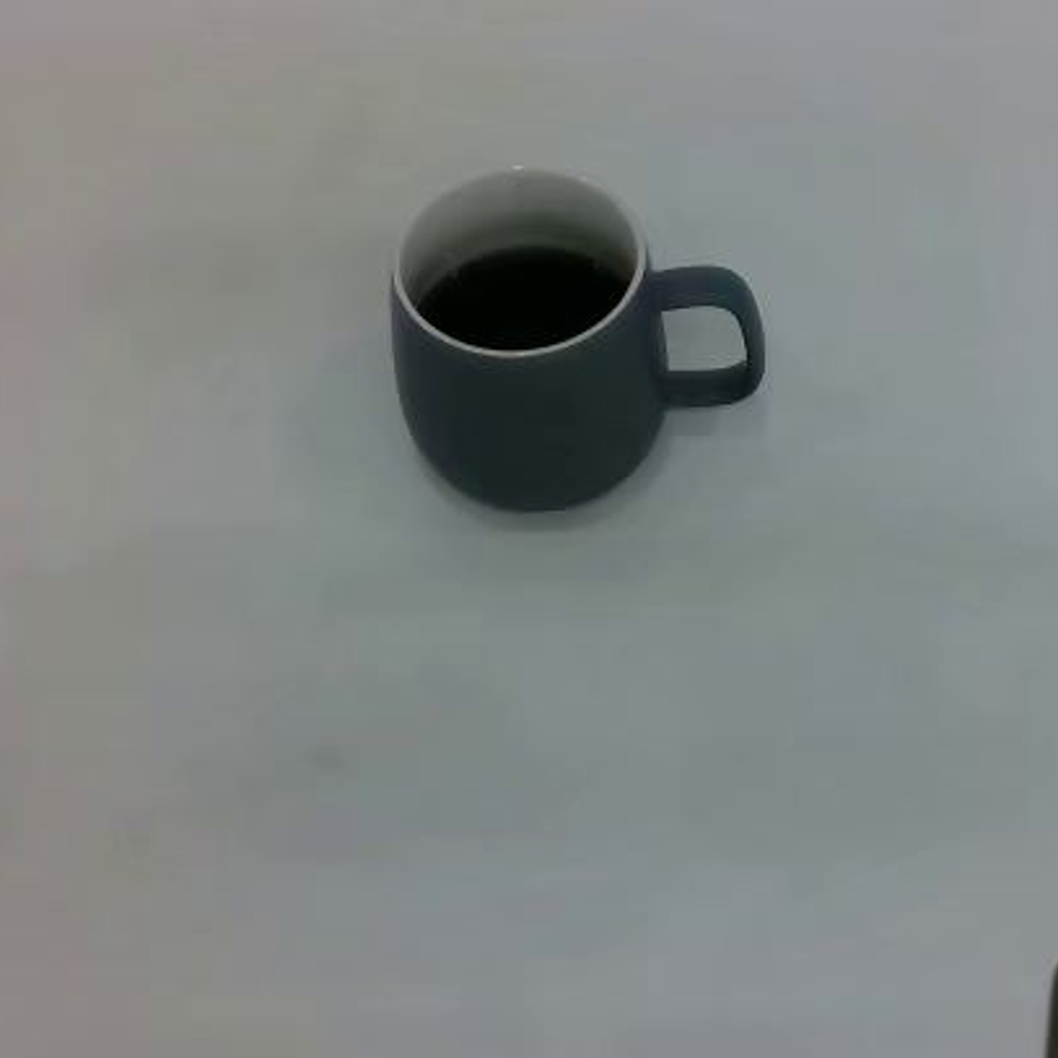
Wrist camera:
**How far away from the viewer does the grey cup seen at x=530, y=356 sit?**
~49.4 cm

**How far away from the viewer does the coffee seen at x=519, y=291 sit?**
~56.9 cm

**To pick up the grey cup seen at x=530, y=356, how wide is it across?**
~10.2 cm

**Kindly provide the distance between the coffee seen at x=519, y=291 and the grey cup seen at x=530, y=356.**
~8.4 cm

